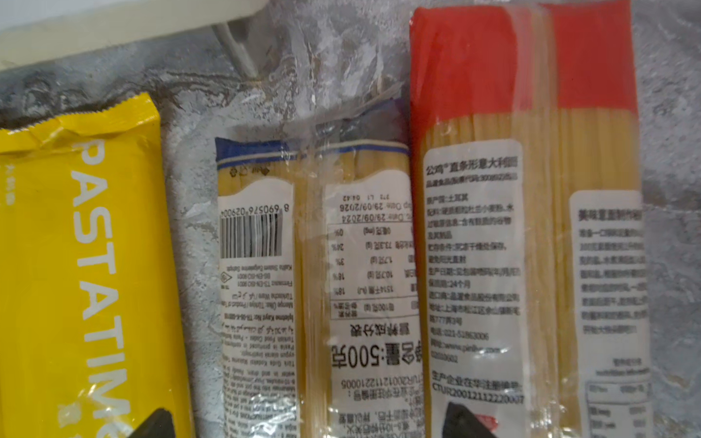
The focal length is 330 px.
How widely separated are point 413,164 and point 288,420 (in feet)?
0.374

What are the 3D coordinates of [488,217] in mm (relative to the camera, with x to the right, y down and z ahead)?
(52, 0, 136)

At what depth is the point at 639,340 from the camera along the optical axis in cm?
12.9

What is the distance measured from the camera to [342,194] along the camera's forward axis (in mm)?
134

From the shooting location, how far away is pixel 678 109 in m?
0.171

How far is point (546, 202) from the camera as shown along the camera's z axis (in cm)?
13.3

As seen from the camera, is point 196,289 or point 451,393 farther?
point 196,289

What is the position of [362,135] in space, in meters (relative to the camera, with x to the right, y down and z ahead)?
(0.004, -0.032, 0.138)

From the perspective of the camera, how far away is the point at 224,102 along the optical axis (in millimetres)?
166

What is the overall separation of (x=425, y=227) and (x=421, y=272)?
1.8 centimetres

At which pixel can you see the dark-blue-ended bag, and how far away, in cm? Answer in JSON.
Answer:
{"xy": [315, 282], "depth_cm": 13.0}

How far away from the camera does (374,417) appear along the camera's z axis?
0.396 feet

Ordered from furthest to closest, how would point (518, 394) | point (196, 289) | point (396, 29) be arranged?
point (396, 29)
point (196, 289)
point (518, 394)

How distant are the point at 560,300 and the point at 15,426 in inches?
9.20

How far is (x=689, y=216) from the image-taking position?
165mm

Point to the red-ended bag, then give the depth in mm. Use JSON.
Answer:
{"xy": [522, 207], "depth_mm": 133}

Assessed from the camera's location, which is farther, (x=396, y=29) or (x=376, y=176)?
(x=396, y=29)

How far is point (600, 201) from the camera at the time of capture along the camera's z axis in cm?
13.4
